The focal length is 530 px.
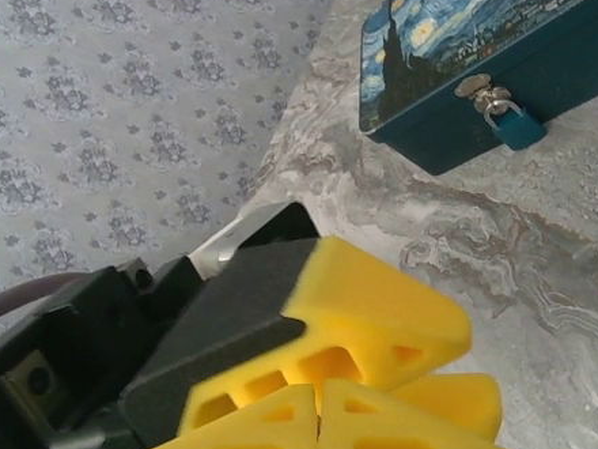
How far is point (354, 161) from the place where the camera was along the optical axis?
49.7 cm

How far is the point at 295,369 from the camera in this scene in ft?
0.331

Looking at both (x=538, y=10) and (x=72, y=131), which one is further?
(x=72, y=131)

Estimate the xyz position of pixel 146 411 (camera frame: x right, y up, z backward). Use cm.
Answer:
(-3.2, -3.9, -11.3)

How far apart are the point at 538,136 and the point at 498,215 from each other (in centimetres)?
5.7

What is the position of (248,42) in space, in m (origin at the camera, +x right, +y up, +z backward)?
(-0.067, 0.238, -0.691)

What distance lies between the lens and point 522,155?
344 millimetres

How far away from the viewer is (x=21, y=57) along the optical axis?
1.840 feet

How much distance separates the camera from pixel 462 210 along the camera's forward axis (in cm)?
36.7

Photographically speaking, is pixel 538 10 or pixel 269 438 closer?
pixel 269 438

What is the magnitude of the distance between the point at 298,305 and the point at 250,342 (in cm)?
1.2

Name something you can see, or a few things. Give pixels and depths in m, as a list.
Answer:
- painted box (488, 3): 0.311 m
- padlock (510, 129): 0.335 m

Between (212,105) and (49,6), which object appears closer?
(49,6)

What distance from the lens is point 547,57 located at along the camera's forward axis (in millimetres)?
292

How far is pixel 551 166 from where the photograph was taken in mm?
323

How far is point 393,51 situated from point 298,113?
0.263 meters

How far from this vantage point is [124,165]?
0.634 meters

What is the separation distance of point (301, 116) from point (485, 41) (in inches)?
13.18
